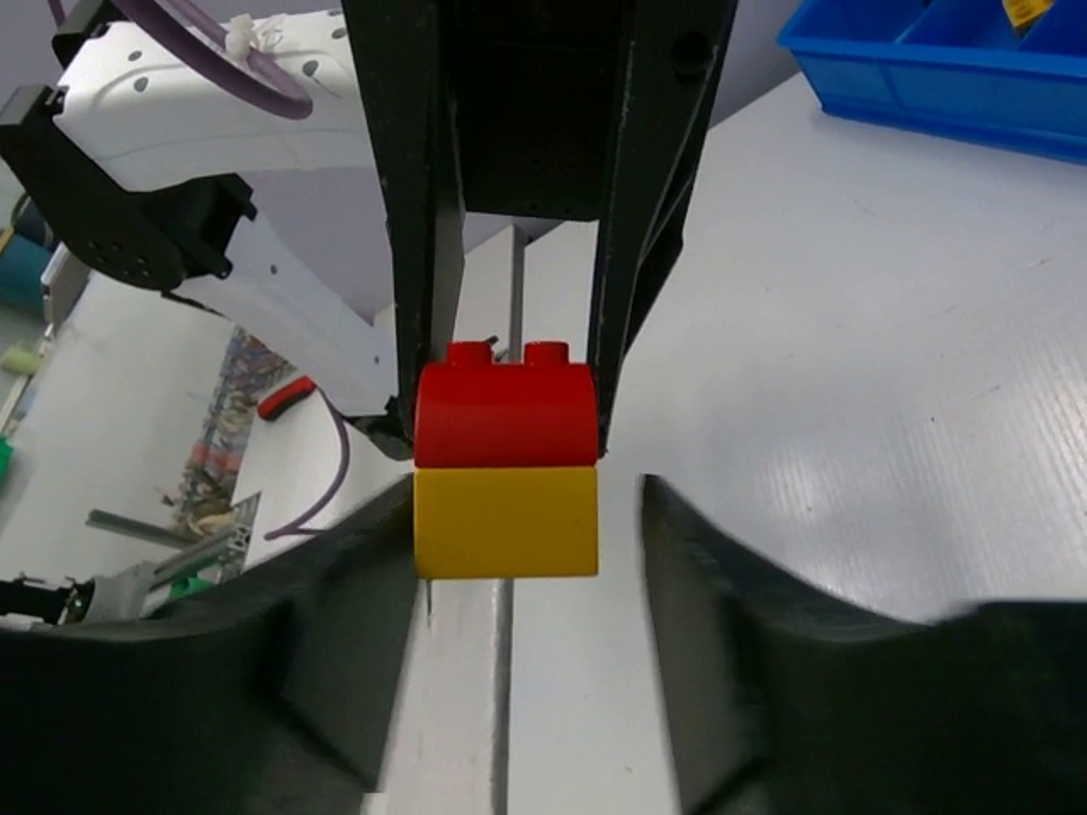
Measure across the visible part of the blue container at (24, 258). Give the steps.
Physical span ≈ 24.1 cm
Edges: (25, 240), (25, 309)
Span in pixels = 309 − 240 = 69 px
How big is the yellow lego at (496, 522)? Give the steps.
Physical span ≈ 3.1 cm
Edges: (415, 522), (597, 522)
Span in pixels = 597 − 415 = 182 px
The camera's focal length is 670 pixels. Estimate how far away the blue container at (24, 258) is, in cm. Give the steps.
Distance = focal length × physical span ÷ span in pixels = 670 × 24.1 ÷ 69 = 234.0 cm
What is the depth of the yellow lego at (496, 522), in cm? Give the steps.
Distance = focal length × physical span ÷ span in pixels = 670 × 3.1 ÷ 182 = 11.4 cm
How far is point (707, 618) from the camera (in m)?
0.09
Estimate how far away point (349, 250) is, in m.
0.85
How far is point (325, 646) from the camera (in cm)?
8.8
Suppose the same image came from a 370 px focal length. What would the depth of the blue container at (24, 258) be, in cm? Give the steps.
Distance = focal length × physical span ÷ span in pixels = 370 × 24.1 ÷ 69 = 129.2 cm
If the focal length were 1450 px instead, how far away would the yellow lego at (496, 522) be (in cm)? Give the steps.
Distance = focal length × physical span ÷ span in pixels = 1450 × 3.1 ÷ 182 = 24.7 cm
